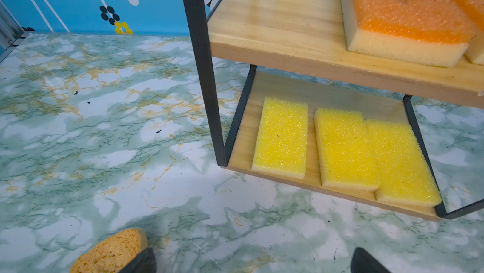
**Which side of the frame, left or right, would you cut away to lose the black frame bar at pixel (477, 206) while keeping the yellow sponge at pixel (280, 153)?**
right

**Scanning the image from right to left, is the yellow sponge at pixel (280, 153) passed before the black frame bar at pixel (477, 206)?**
no

